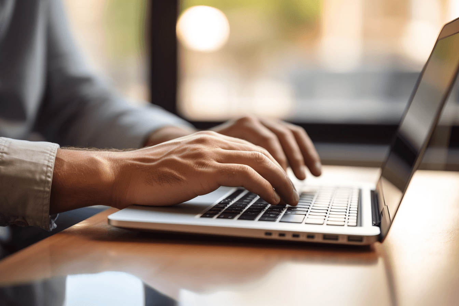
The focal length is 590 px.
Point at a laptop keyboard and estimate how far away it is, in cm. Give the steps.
Location: (302, 212)
Edge pixels: (201, 214), (358, 204)
Apparent size = √((358 - 201)² + (214 - 204)²) = 157 px
Physical size ≈ 12.5 cm
Depth = focal length × physical size / apparent size = 590 × 12.5 / 157 = 47.0 cm
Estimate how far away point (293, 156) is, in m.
0.609
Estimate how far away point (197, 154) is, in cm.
47.4
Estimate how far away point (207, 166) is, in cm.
46.0
